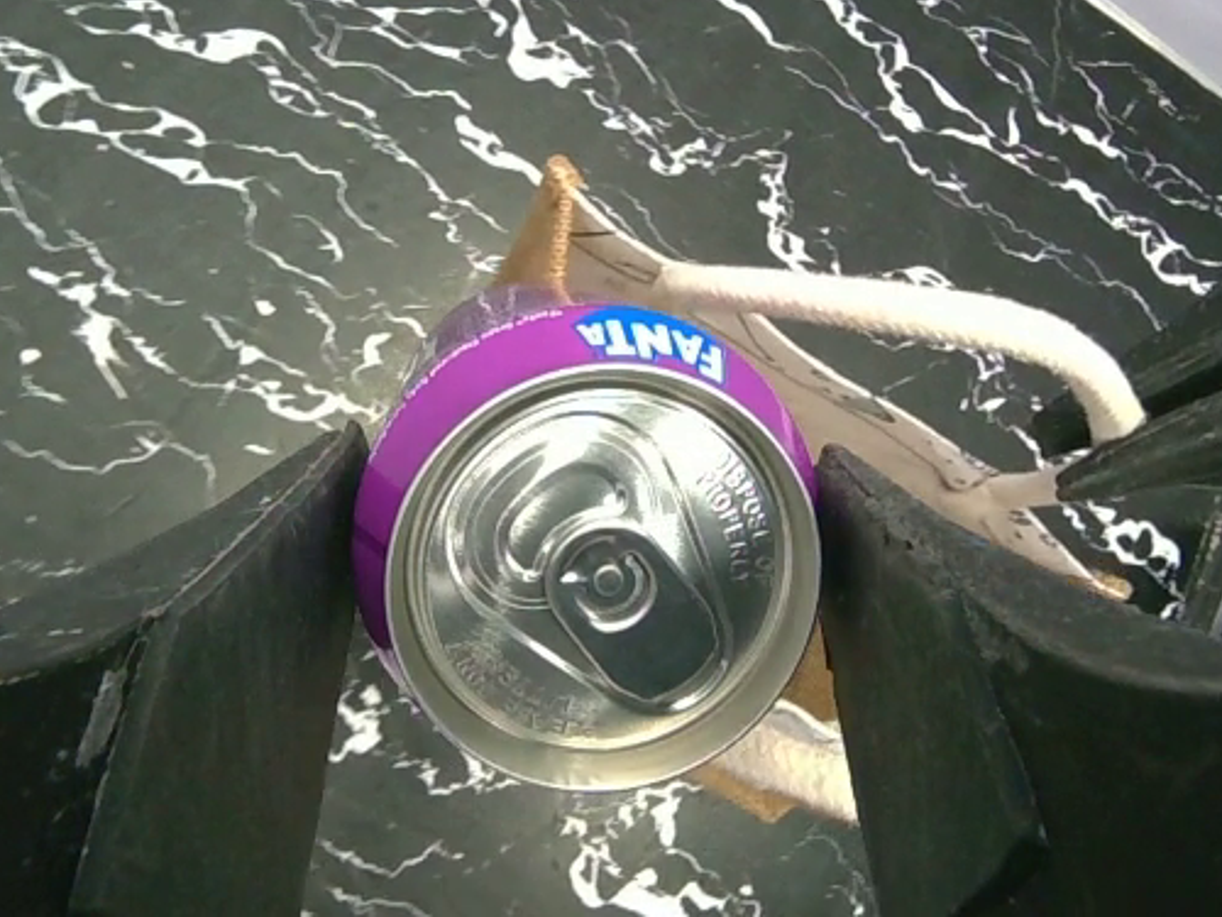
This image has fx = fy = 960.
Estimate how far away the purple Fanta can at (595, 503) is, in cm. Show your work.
Real size ≈ 6.0 cm
Edges: (546, 784), (630, 307)
Apparent size = √((630 − 546)² + (784 − 307)²) = 484 px
Distance from the camera = focal length × real size / apparent size = 960 × 6.0 / 484 = 11.9 cm
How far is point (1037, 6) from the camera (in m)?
0.542
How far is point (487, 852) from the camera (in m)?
0.372
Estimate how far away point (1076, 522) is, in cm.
46.9
